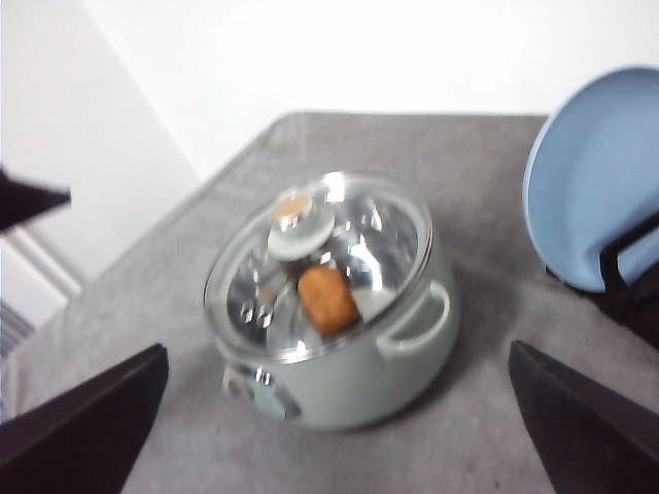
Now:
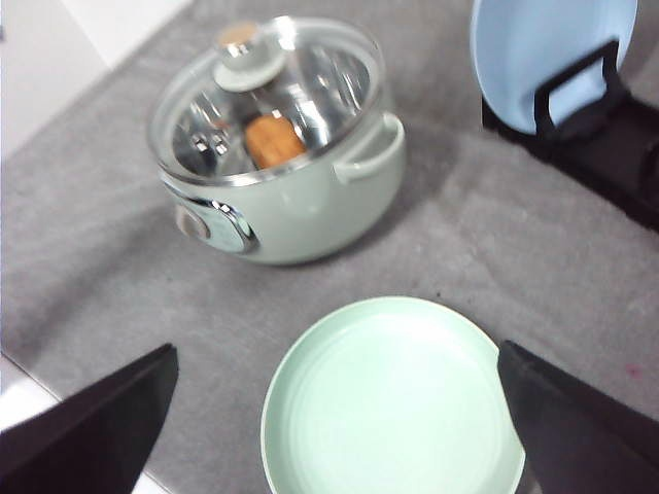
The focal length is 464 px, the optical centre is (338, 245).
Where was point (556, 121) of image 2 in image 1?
[628, 279]
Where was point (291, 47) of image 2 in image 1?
[342, 199]
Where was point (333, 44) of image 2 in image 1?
[383, 197]
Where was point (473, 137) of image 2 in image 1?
[535, 285]
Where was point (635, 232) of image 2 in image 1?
out of view
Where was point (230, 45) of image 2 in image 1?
[282, 218]
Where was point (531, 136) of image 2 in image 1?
[600, 294]
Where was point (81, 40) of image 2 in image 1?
[174, 154]
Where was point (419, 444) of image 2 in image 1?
out of view
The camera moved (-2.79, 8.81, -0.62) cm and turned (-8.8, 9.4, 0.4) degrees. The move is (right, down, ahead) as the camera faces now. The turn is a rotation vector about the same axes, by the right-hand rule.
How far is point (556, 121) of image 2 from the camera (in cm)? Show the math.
In image 1: (628, 279)
Lens distortion: small
With the camera's turn undone = (628, 279) rotated by (8.8, -9.4, -0.4) degrees = (531, 206)
Parallax in y = 206 − 121 = 85 px
Pixels from centre = 206 − 245 = -39 px
Depth = (focal length × move down − pixels from centre × move ahead) / parallax = (464 × 8.81 − (-39) × (-0.62)) / 85 = (4087.84 − 24.18) / 85 = 4063.66 / 85 = 47.8 cm
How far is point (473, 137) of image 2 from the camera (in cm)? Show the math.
In image 1: (535, 285)
Lens distortion: small
With the camera's turn undone = (535, 285) rotated by (8.8, -9.4, -0.4) degrees = (450, 212)
Parallax in y = 212 − 137 = 75 px
Pixels from centre = 212 − 245 = -33 px
Depth = (focal length × move down − pixels from centre × move ahead) / parallax = (464 × 8.81 − (-33) × (-0.62)) / 75 = (4087.84 − 20.46) / 75 = 4067.38 / 75 = 54.2 cm
